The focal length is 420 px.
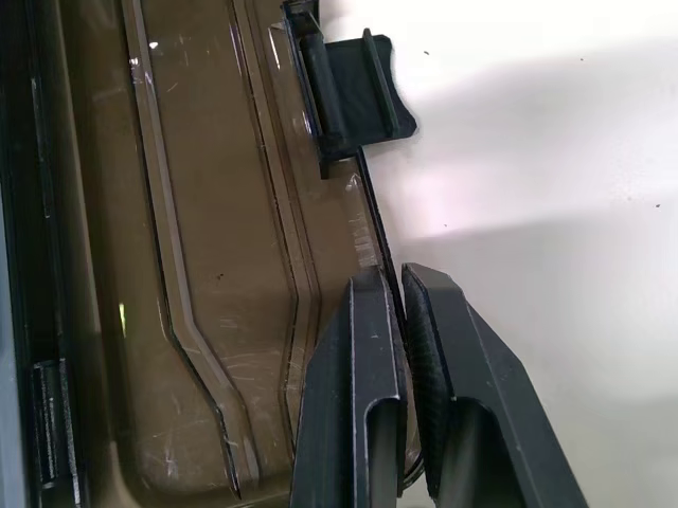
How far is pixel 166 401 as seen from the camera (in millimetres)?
97

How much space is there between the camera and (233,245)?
107 mm

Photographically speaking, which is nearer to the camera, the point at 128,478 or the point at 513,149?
the point at 128,478

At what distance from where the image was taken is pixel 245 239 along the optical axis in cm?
10.7

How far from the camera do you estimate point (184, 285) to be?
4.09 inches

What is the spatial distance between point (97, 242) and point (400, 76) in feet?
0.34

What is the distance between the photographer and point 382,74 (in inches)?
4.32

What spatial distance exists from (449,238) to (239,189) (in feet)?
0.20

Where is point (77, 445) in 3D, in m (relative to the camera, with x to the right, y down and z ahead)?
(-0.057, 0.042, 0.091)

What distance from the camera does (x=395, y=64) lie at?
136mm

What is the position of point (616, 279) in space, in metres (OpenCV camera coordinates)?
(0.080, 0.008, 0.119)

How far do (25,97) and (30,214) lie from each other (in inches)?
1.33

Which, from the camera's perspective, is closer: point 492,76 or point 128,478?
point 128,478

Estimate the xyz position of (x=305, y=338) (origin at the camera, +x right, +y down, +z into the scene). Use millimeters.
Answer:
(-7, 20, 101)

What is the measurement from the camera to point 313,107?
10.9 centimetres

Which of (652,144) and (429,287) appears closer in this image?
(429,287)

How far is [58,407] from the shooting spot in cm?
9.2

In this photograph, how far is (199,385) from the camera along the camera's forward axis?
98 mm

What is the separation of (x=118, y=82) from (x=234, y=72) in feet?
0.11

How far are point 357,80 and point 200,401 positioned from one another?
0.09 meters

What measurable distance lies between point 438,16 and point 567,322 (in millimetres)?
107
